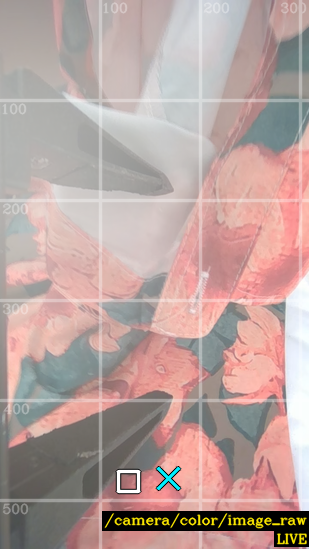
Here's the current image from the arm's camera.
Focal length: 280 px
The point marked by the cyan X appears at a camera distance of 159 millimetres.
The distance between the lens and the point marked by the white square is 159 millimetres.
